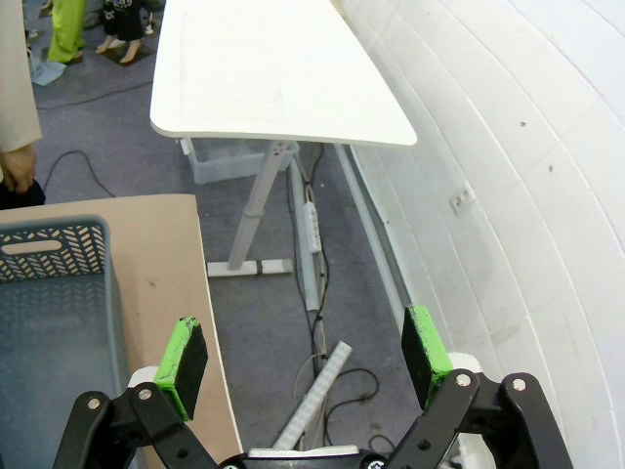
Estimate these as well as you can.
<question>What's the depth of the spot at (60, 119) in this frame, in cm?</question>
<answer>150.7 cm</answer>
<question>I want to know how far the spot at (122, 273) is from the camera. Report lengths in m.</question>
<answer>0.422 m</answer>
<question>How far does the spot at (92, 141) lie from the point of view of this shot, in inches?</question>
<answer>60.0 in</answer>
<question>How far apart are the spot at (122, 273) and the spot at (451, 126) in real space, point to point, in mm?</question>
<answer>1272 mm</answer>
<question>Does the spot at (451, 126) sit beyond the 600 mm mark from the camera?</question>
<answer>yep</answer>
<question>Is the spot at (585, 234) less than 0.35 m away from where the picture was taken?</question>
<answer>nope</answer>
